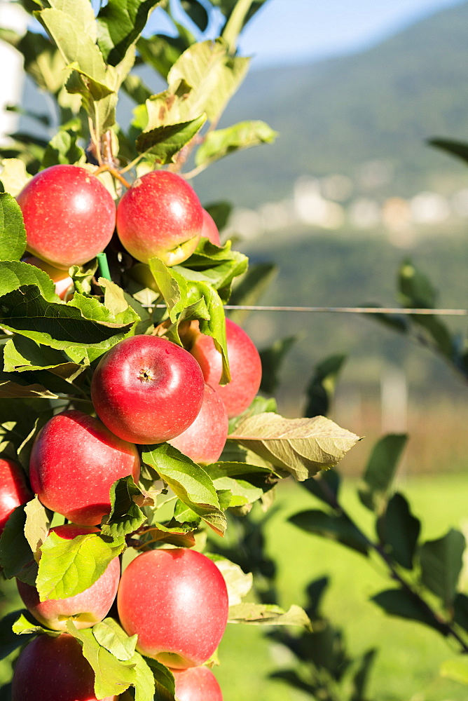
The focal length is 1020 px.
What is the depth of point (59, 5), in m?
0.684
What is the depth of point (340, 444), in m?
0.643
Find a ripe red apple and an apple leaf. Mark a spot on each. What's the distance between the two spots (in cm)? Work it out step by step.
Ripe red apple: at (174, 606), depth ≈ 64.1 cm
Apple leaf: at (296, 441), depth ≈ 66.3 cm
Difference across the image ≈ 12.8 cm
Depth difference = 66.3 − 64.1 = 2.2 cm
Total distance = √(difference across the image² + depth difference²) = √(12.8² + 2.2²) = 13.0 cm
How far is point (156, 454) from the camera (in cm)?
63.5
